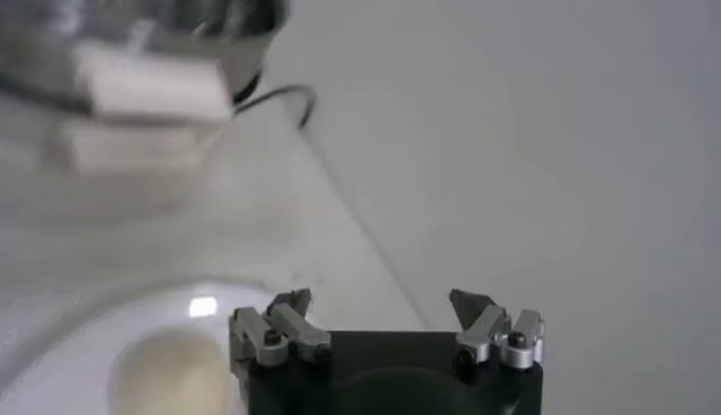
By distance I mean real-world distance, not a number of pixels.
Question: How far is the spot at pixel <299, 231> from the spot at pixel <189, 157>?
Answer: My estimate is 14.3 cm.

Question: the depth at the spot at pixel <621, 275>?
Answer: It's about 36.2 cm away.

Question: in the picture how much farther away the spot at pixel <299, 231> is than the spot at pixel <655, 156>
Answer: The spot at pixel <299, 231> is 10.4 cm farther back.

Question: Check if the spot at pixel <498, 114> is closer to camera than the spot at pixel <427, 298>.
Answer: Yes

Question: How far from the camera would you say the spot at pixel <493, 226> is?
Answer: Looks like 44.7 cm.

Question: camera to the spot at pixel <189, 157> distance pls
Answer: Depth: 39.4 cm.

